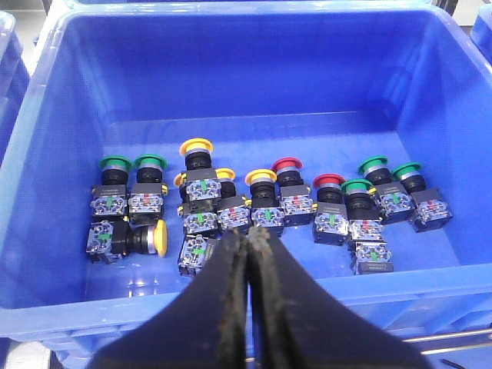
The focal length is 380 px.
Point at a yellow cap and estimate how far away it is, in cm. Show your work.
Location: (197, 142)
Edges: (180, 148), (211, 143)
Size in the image = √((211 − 180)² + (148 − 143)²) = 31 px
Physical size ≈ 3.6 cm
Distance = focal length × physical size ÷ size in the image = 380 × 3.6 ÷ 31 = 44.1 cm
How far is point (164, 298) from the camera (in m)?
0.22
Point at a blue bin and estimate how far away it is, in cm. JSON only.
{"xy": [332, 84], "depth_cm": 50.8}
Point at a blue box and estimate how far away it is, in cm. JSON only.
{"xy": [14, 77], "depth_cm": 37.5}
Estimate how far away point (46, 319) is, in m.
0.21
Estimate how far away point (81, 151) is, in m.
0.40
